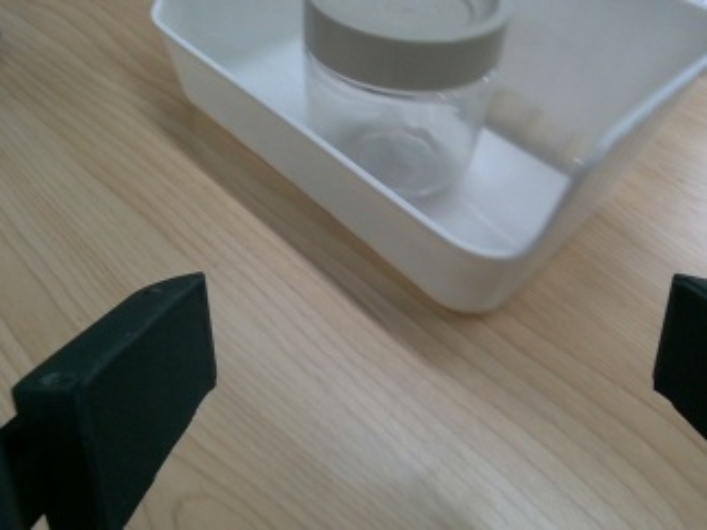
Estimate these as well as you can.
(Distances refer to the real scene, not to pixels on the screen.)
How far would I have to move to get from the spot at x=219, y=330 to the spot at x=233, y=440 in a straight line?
About 0.044 meters
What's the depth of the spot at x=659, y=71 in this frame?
About 0.202 meters
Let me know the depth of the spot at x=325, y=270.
About 0.211 meters
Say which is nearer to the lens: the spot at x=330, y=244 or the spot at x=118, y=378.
The spot at x=118, y=378
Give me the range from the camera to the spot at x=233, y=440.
About 0.165 meters
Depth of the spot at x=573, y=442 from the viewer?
About 0.165 meters
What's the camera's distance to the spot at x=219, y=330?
About 0.192 meters
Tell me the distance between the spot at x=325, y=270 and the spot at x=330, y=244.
About 0.015 meters
